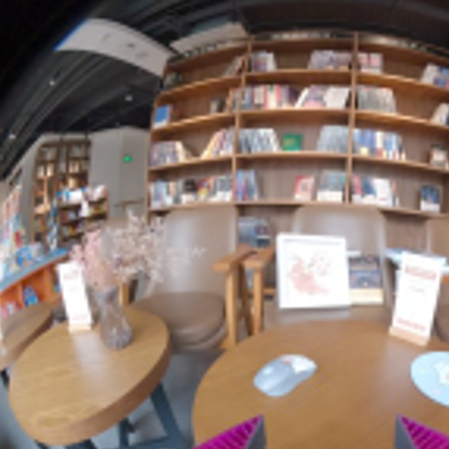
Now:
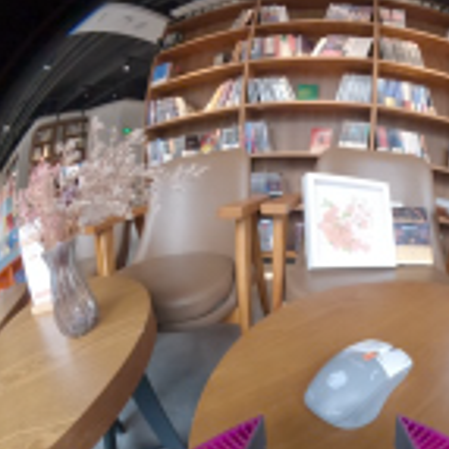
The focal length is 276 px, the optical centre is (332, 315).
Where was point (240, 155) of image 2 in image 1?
[230, 211]
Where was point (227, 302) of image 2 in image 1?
[219, 333]
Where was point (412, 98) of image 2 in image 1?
[384, 146]
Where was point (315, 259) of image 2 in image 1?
[284, 301]
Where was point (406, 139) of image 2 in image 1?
[378, 186]
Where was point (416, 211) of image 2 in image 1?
[370, 259]
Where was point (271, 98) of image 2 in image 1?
[259, 149]
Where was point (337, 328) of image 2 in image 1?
[282, 349]
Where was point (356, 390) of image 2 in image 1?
[278, 377]
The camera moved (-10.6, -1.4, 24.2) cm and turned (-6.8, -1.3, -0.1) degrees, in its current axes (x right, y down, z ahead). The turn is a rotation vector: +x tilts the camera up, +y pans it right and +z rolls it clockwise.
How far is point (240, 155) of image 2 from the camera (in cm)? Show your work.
Same point in image 1: (230, 211)
Lens distortion: too large to triangulate
Depth by eye ≈ 88.7 cm
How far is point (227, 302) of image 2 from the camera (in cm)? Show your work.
Same point in image 1: (219, 333)
Lens distortion: too large to triangulate
Depth by eye ≈ 75.3 cm
